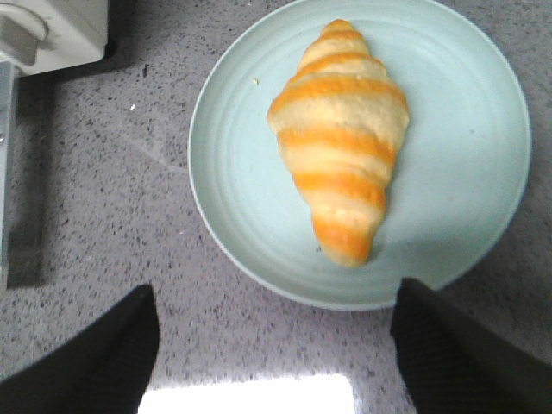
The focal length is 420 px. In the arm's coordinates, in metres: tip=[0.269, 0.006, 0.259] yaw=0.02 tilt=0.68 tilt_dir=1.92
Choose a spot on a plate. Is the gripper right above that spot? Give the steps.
Plate: pixel (454, 191)
Where the gripper would land: (342, 315)
Gap right in the picture ≈ 0.071 m
Gap up in the picture ≈ 0.069 m
Picture right, in the arm's axes = (cos(yaw), sin(yaw)) = (cos(0.02), sin(0.02)) = (1.000, 0.020)
Picture up, in the arm's axes = (-sin(yaw), cos(yaw)) = (-0.020, 1.000)
Move = gap right × picture right + gap up × picture up = 0.071 × (1.000, 0.020) + 0.069 × (-0.020, 1.000) = (0.070, 0.070) m
Goal = tip + move = (0.269, 0.006) + (0.070, 0.070) = (0.339, 0.076) m
Length of the move = √(0.070² + 0.070²) = 0.099 m
Lined up (within 0.02 m)? 0.099 ≥ 0.02, so no
